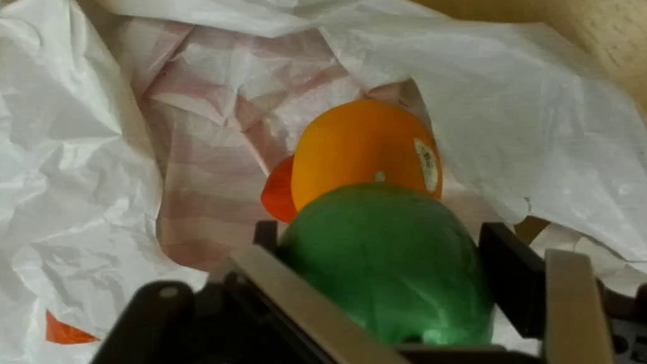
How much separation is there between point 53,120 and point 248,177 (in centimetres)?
10.5

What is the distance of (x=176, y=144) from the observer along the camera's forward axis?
265mm

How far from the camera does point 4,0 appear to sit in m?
0.208

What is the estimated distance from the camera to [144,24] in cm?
24.2

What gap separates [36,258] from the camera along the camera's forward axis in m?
0.205

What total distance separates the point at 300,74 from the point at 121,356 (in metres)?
0.183

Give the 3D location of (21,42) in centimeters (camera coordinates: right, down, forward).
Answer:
(-14.3, -6.6, 21.0)

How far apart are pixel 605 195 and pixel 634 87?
5.3 cm

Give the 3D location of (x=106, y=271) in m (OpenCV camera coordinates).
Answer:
(-0.104, 0.043, 0.215)

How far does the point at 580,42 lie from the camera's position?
0.214 metres

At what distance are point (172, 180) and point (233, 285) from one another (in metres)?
0.159

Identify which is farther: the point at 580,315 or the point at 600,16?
the point at 600,16

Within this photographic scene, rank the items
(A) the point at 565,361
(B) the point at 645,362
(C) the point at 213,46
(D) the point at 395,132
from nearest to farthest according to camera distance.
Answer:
(A) the point at 565,361, (B) the point at 645,362, (D) the point at 395,132, (C) the point at 213,46

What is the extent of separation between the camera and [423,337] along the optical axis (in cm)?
12.5

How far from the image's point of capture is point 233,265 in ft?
0.397

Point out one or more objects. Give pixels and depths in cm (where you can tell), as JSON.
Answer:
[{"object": "bag", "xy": [17, 157], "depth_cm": 20.8}, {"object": "orange ball-like fruit", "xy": [362, 145]}, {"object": "green apple", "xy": [387, 264], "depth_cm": 12.8}]

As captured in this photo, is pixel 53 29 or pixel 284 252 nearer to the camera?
pixel 284 252

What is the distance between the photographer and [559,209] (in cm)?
21.6
